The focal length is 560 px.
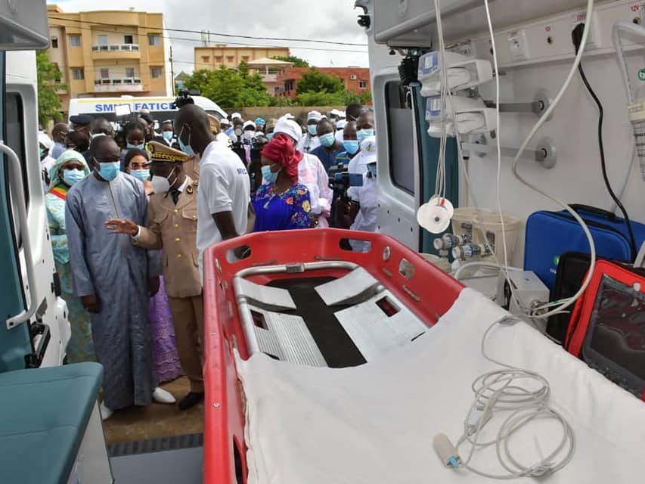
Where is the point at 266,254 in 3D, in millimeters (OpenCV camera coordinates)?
(-278, 62, 2802)

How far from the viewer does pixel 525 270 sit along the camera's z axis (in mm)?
1970

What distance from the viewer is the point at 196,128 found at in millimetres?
3302

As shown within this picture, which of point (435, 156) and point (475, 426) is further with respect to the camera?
point (435, 156)

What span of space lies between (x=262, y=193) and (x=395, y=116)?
3.76ft

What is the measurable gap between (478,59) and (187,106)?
189cm

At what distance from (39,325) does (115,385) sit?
0.96 meters

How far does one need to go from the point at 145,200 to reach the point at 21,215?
4.16 feet

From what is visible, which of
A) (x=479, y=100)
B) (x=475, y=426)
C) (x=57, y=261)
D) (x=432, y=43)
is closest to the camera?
(x=475, y=426)

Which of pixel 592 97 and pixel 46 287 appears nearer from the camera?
pixel 592 97

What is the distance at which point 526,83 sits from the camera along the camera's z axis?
2.12 metres

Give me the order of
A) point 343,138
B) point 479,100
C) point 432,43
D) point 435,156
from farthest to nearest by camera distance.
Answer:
1. point 343,138
2. point 435,156
3. point 432,43
4. point 479,100

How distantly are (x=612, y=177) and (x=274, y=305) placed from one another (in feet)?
4.36

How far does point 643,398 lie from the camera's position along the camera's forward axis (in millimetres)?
1215

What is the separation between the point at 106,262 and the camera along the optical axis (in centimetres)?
325

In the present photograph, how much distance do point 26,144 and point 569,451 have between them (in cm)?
284

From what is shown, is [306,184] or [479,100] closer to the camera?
[479,100]

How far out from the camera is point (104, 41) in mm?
38411

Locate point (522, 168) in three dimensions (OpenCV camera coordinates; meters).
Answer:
(0.80, -0.30, 2.24)

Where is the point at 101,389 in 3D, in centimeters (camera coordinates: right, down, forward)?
(-142, 95, 363)

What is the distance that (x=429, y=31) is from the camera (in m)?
2.36

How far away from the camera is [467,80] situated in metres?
2.02

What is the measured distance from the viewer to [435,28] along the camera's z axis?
2299 mm
